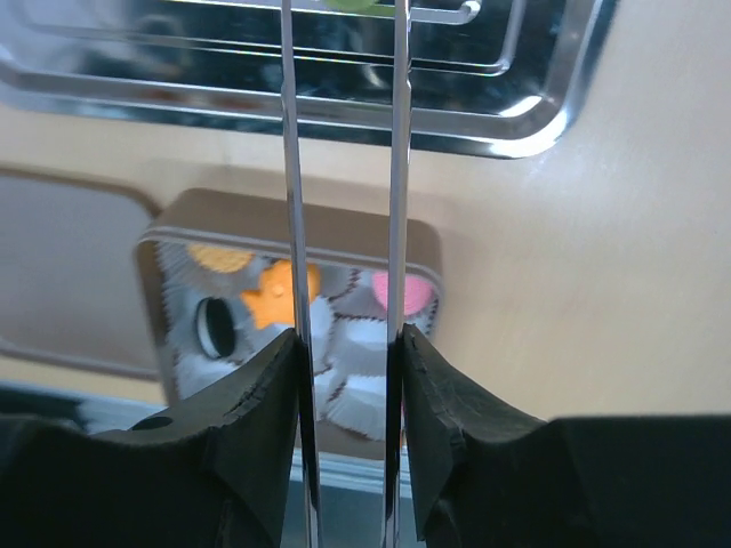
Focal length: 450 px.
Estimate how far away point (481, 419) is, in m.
0.073
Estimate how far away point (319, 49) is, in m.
0.239
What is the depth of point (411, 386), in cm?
10.5
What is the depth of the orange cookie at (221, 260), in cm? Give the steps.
True span ≈ 4.1 cm
Edge pixels: (189, 255), (247, 264)
Span in pixels = sqrt((247 - 189)^2 + (264 - 255)^2) = 59 px
Distance from the camera = focal length * true span / span in pixels = 450 * 4.1 / 59 = 31.3 cm
